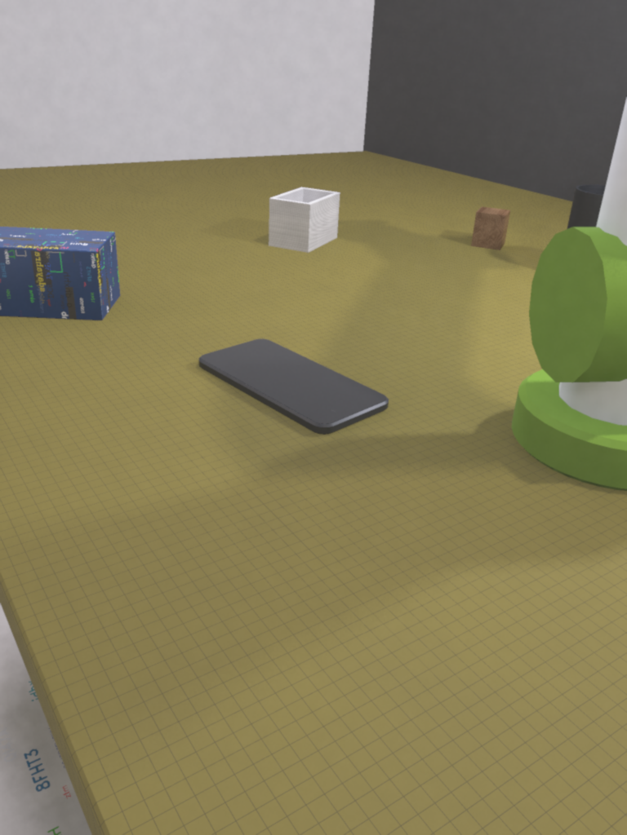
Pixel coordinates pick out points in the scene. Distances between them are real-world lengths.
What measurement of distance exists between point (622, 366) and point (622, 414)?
1.66 inches

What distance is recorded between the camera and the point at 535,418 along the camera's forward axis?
0.473m

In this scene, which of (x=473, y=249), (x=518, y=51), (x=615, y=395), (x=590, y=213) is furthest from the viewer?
(x=518, y=51)

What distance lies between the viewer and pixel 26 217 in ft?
3.300

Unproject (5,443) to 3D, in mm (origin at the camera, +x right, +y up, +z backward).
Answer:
(-202, -17, -472)

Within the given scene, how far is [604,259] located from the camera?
0.409m

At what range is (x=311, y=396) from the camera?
534mm

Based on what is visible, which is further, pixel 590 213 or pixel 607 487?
pixel 590 213

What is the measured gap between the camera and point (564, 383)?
1.594 feet

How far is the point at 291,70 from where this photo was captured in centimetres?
344.4

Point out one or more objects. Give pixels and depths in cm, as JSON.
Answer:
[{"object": "block", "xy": [490, 227], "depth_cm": 96.2}, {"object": "phone", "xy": [295, 385], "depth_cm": 55.0}]

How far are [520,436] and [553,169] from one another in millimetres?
992

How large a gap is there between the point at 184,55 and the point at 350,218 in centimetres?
290.3

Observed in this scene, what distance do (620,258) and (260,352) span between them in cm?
29.4

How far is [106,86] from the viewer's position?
3.640 meters

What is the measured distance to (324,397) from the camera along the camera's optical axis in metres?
0.534

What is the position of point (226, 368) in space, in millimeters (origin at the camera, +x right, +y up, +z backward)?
(-69, 39, -571)

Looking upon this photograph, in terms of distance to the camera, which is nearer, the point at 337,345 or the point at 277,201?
the point at 337,345
